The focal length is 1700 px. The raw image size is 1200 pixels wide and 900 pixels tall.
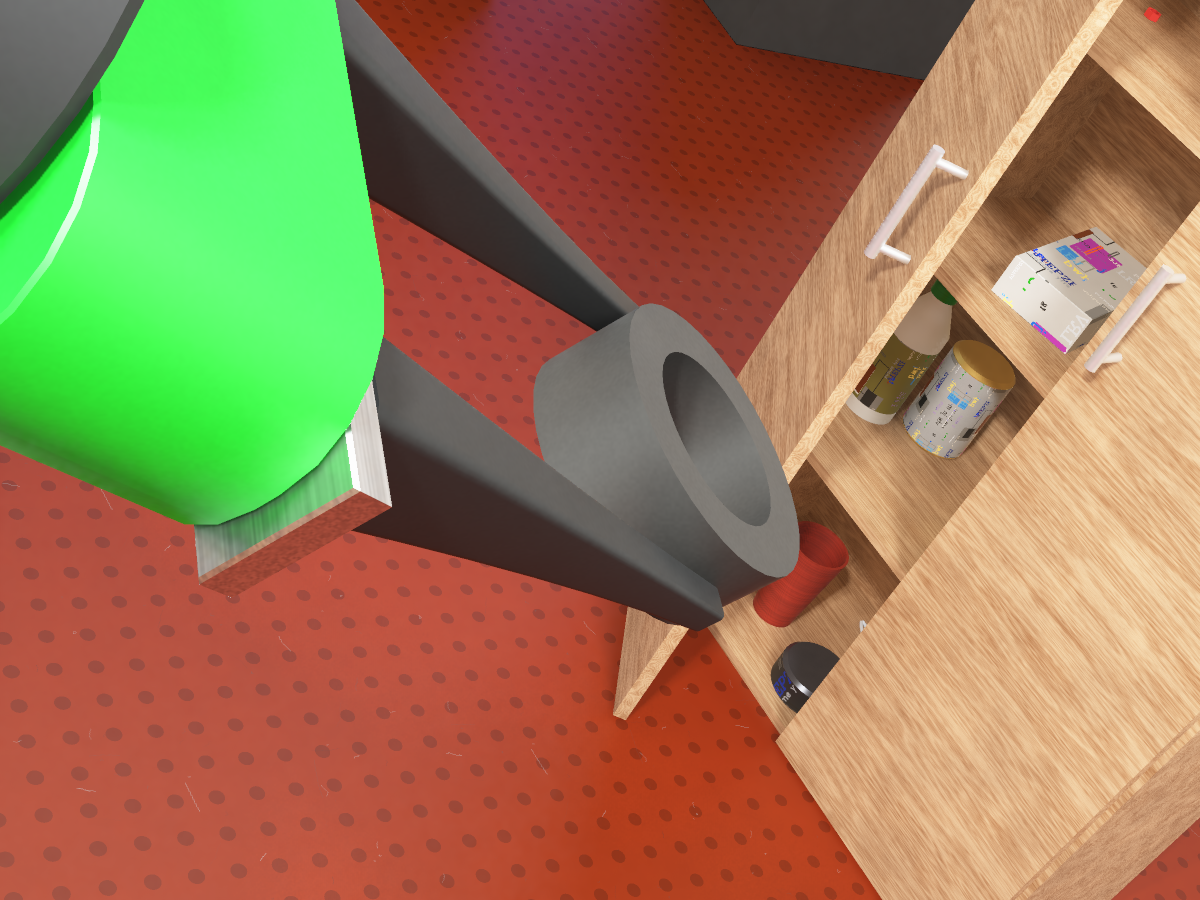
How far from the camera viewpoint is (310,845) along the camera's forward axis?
1.420 meters

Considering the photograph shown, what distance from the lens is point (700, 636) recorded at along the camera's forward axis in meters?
1.820

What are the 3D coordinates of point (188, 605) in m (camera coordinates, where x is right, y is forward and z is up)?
(-0.376, 1.551, -0.142)

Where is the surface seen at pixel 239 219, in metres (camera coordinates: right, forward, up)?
(-0.035, 0.164, 0.022)

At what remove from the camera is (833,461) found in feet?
5.574

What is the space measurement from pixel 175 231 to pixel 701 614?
12.5 cm

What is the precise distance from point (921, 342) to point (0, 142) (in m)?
1.615

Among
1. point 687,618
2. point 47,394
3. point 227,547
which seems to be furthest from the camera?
point 687,618

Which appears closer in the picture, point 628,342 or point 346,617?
point 628,342

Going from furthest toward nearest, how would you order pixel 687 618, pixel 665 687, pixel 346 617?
pixel 665 687 → pixel 346 617 → pixel 687 618

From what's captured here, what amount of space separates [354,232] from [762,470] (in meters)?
0.124

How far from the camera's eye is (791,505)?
294mm

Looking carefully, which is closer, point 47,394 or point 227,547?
point 47,394

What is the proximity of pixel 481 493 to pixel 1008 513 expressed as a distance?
4.407 ft

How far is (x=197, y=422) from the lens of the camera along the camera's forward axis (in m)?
0.167

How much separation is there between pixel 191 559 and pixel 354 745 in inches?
9.56

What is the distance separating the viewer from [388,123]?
9.39 inches

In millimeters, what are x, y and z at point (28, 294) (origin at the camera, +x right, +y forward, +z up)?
(-50, 148, 14)

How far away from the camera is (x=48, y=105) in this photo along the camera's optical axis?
0.486 ft

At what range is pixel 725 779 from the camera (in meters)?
1.681

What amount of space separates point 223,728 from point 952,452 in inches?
31.51

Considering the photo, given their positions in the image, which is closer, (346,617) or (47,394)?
(47,394)

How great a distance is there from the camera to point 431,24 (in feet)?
8.444
